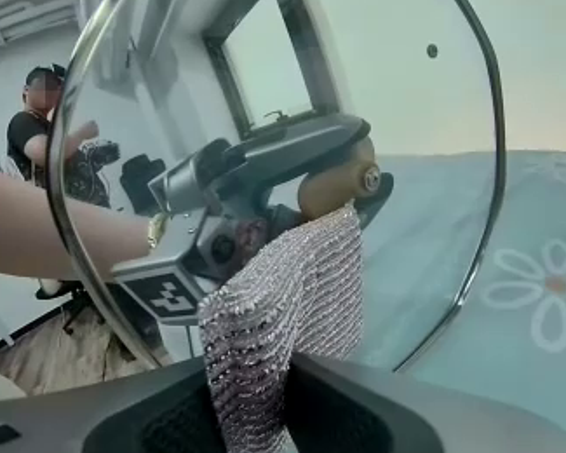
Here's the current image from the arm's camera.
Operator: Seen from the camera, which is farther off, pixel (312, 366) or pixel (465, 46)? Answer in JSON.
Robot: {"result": "pixel (465, 46)"}
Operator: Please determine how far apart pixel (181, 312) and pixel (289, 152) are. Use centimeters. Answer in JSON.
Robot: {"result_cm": 12.5}
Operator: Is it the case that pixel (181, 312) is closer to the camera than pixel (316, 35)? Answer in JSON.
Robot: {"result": true}
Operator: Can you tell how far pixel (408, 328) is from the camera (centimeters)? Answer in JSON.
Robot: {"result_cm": 22.7}
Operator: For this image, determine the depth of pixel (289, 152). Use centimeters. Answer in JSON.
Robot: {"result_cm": 16.0}
